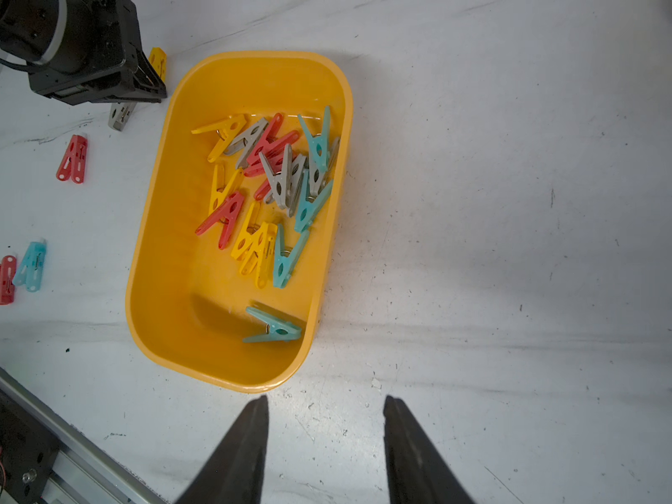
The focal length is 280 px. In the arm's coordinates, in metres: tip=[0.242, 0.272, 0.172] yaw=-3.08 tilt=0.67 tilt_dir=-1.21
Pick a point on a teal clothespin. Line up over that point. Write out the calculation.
Teal clothespin: pixel (284, 331)
Going straight down, the gripper lands at: (369, 349)
Gap right in the picture ~ -0.076 m
Gap up in the picture ~ 0.013 m
Picture right, in the arm's axes = (cos(yaw), sin(yaw)) = (cos(-3.08), sin(-3.08)) = (-0.998, -0.062)
Picture up, in the arm's axes = (-sin(yaw), cos(yaw)) = (0.062, -0.998)
Move = gap right * picture right + gap up * picture up = -0.076 * (-0.998, -0.062) + 0.013 * (0.062, -0.998) = (0.077, -0.008) m
New position = tip + move = (0.242, 0.272) + (0.077, -0.008) = (0.319, 0.264) m
Length of the move = sqrt(0.077**2 + (-0.008)**2) = 0.077 m
Lined up to begin with (within 0.02 m)? 0.077 >= 0.02, so no
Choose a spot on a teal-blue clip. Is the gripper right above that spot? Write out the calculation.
Teal-blue clip: pixel (31, 266)
Going straight down, the gripper lands at: (369, 349)
Gap right in the picture ~ -0.411 m
Gap up in the picture ~ 0.075 m
Picture right, in the arm's axes = (cos(yaw), sin(yaw)) = (cos(-3.08), sin(-3.08)) = (-0.998, -0.062)
Picture up, in the arm's axes = (-sin(yaw), cos(yaw)) = (0.062, -0.998)
Move = gap right * picture right + gap up * picture up = -0.411 * (-0.998, -0.062) + 0.075 * (0.062, -0.998) = (0.415, -0.049) m
New position = tip + move = (0.242, 0.272) + (0.415, -0.049) = (0.657, 0.223) m
Length of the move = sqrt(0.415**2 + (-0.049)**2) = 0.418 m
Lined up (within 0.02 m)? 0.418 >= 0.02, so no
